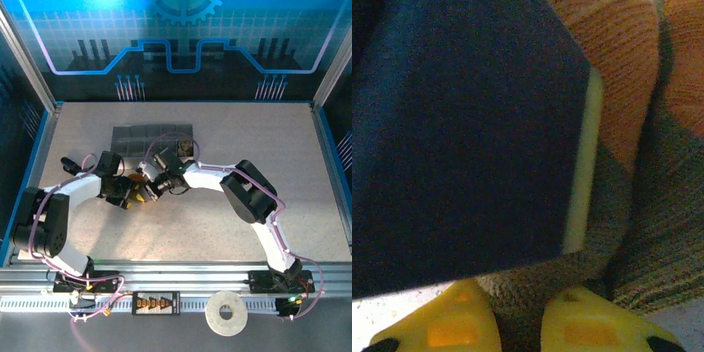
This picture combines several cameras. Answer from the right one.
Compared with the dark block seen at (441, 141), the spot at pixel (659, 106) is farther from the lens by 5.2 centimetres.
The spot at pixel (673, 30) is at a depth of 9.7 centimetres.
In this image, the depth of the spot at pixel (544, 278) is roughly 7.9 centimetres.
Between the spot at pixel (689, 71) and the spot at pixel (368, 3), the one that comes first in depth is the spot at pixel (368, 3).
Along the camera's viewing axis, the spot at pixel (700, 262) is 8.8 centimetres out.
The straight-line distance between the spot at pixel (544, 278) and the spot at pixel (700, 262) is 4.2 centimetres.
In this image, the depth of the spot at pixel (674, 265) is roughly 9.0 centimetres.
